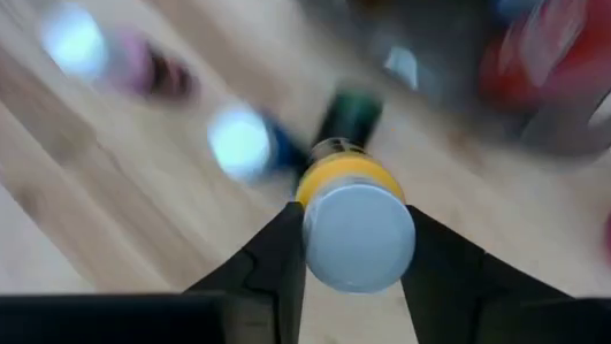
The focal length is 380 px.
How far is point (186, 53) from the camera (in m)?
0.269
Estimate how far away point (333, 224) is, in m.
0.089
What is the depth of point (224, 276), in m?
0.065
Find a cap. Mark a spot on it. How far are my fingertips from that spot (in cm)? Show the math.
Where the fingertips would meet: pixel (355, 219), depth ~ 10.9 cm
Cap: pixel (359, 224), depth ~ 8.9 cm
Forward = object depth - fingertip depth = 8.9 - 10.9 = -2.0 cm
Right of the fingertips ~ -0.1 cm
Down from the fingertips ~ -0.2 cm
Distance = sqrt(forward**2 + right**2 + down**2) = sqrt((-2.0)**2 + (-0.1)**2 + (-0.2)**2) = 2.0 cm
